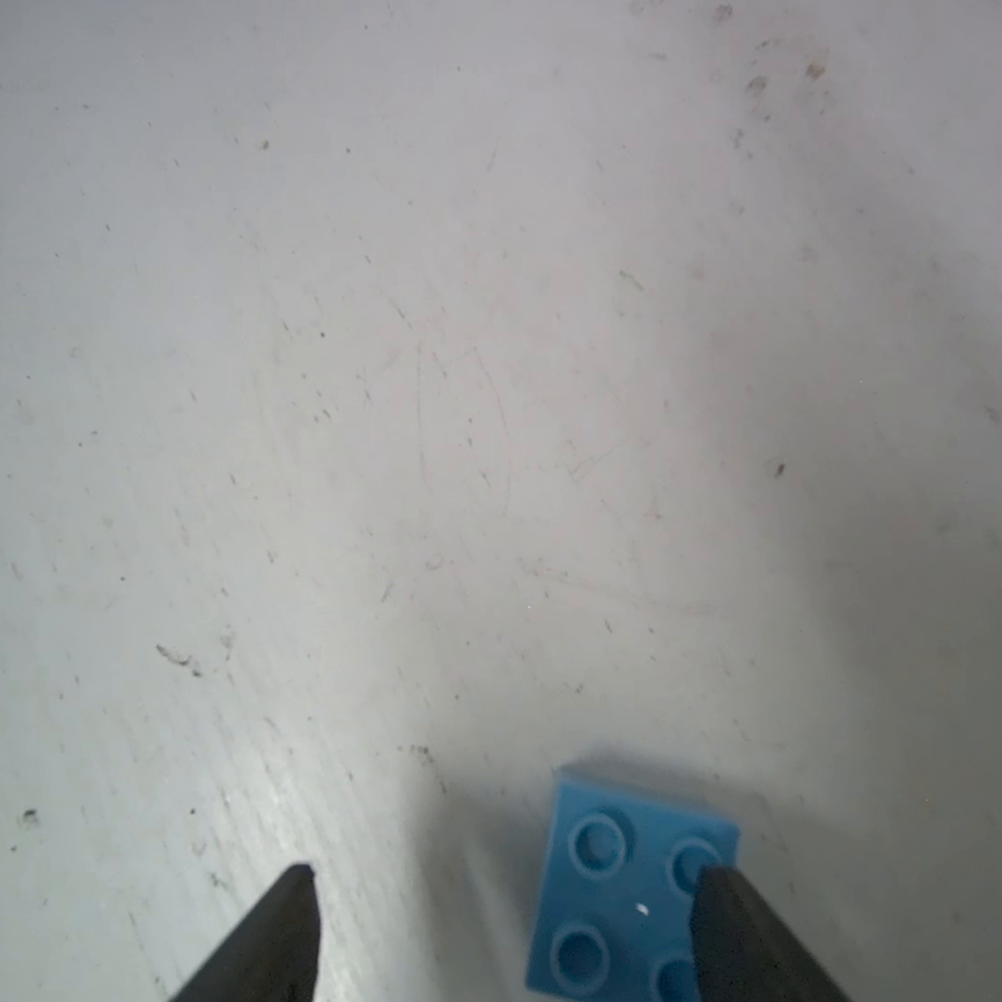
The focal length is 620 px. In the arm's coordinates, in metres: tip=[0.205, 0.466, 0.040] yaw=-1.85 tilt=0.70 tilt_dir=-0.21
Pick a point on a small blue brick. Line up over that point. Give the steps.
Small blue brick: at (632, 848)
Going straight down, the gripper lands at: (512, 859)
Gap right in the picture ≈ 0.021 m
Gap up in the picture ≈ 0.006 m
Picture right, in the arm's axes = (cos(yaw), sin(yaw)) = (cos(-1.85), sin(-1.85)) = (-0.276, -0.961)
Picture up, in the arm's axes = (-sin(yaw), cos(yaw)) = (0.961, -0.276)
Move = gap right · picture right + gap up · picture up = 0.021 · (-0.276, -0.961) + 0.006 · (0.961, -0.276) = (0.000, -0.022) m
Target = tip + move = (0.205, 0.466) + (0.000, -0.022) = (0.205, 0.444) m
Length of the move = √(0.000² + (-0.022)²) = 0.022 m
Already lined up (within 0.02 m)? 0.022 ≥ 0.02, so no
